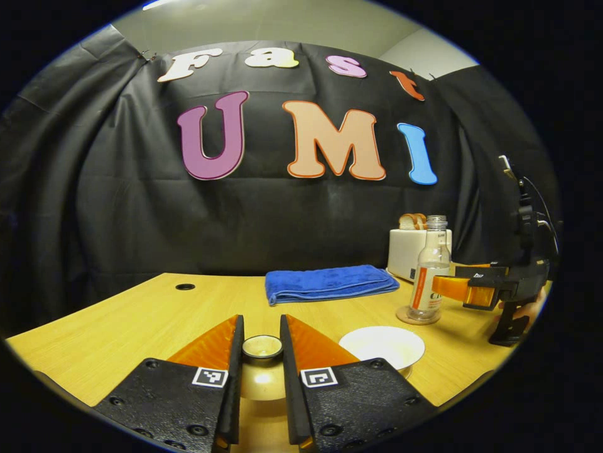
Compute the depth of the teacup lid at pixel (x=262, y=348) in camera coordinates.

98 mm

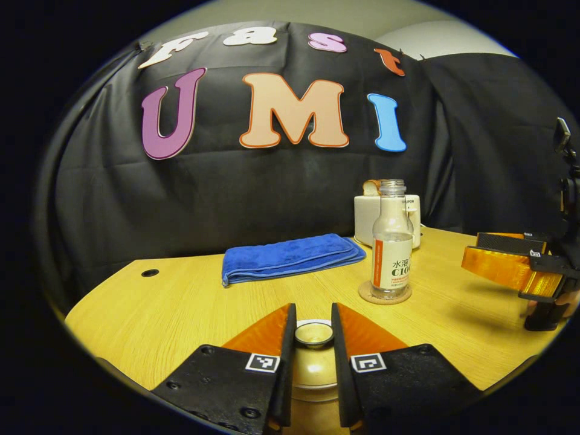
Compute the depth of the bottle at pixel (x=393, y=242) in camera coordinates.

216 mm

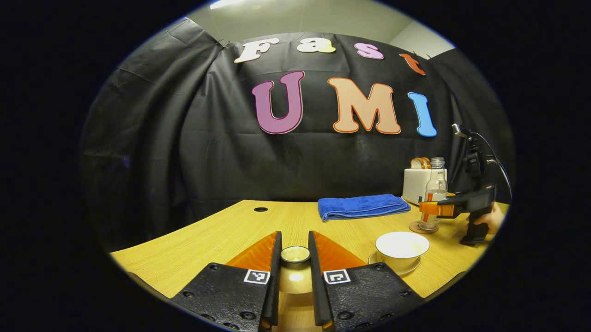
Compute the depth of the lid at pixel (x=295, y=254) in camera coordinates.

102 mm

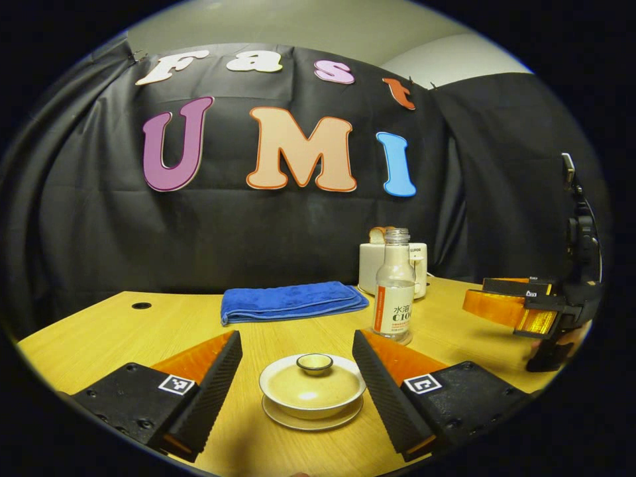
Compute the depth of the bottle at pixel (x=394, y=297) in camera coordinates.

263 mm

